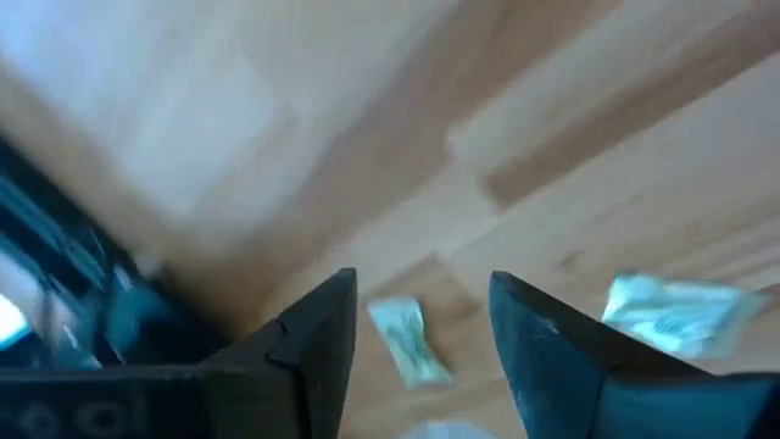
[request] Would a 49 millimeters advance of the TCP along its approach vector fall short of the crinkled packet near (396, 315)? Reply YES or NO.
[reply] YES.
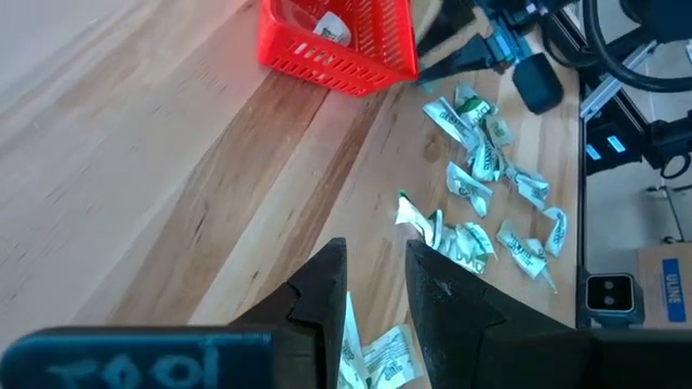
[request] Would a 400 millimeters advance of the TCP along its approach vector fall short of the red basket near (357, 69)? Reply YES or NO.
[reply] NO.
